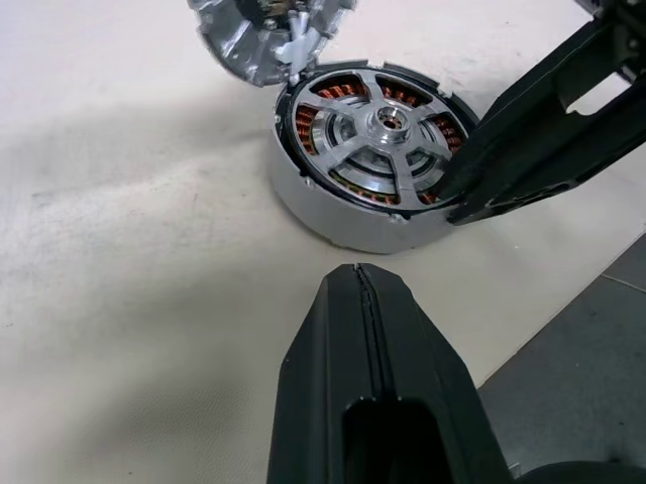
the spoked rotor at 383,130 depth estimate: 16 cm
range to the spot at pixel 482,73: 27 cm
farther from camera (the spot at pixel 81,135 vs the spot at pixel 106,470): the spot at pixel 81,135
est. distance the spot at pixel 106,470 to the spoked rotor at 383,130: 15 cm
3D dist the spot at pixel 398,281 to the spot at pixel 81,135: 19 cm
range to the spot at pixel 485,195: 14 cm
